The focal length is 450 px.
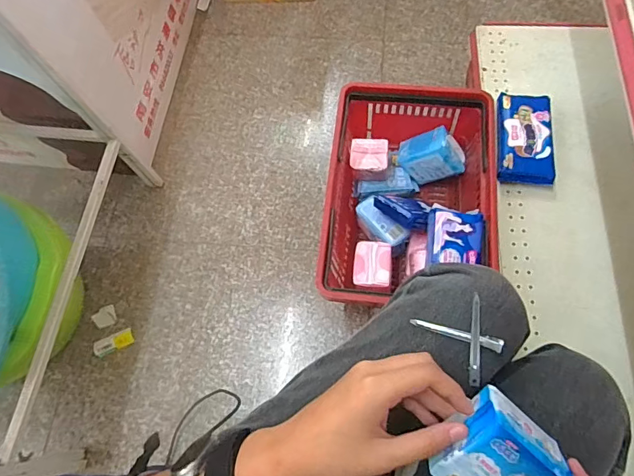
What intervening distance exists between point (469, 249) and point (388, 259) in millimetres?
160

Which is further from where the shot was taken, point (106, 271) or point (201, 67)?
point (201, 67)

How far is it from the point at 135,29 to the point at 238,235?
1.575ft

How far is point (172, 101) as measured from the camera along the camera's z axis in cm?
113.0

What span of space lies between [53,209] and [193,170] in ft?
1.096

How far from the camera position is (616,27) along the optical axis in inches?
20.43

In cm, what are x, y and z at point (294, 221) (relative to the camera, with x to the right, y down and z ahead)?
(-4.7, -3.9, 99.4)

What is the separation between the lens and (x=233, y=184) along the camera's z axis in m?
1.033

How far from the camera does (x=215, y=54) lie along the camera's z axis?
1.154m

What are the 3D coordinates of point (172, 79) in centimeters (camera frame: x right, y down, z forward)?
(-35.8, -39.9, 111.4)

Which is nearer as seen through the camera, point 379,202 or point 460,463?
point 460,463

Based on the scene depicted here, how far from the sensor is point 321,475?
0.312 m

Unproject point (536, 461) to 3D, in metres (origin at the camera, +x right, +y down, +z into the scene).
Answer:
(0.146, 0.147, 0.298)

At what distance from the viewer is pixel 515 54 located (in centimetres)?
87.0

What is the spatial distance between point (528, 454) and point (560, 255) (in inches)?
20.65

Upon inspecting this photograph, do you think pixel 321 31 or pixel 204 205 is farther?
pixel 321 31

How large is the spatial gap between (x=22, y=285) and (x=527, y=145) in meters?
0.861

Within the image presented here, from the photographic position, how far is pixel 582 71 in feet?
2.776

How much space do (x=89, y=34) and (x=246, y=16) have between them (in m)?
0.505

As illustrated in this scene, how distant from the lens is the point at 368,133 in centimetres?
94.8

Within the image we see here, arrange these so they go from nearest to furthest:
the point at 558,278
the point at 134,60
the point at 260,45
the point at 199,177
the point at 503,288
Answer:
the point at 503,288 → the point at 558,278 → the point at 134,60 → the point at 199,177 → the point at 260,45

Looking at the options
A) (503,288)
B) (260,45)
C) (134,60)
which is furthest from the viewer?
(260,45)

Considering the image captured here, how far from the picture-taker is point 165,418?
889 millimetres
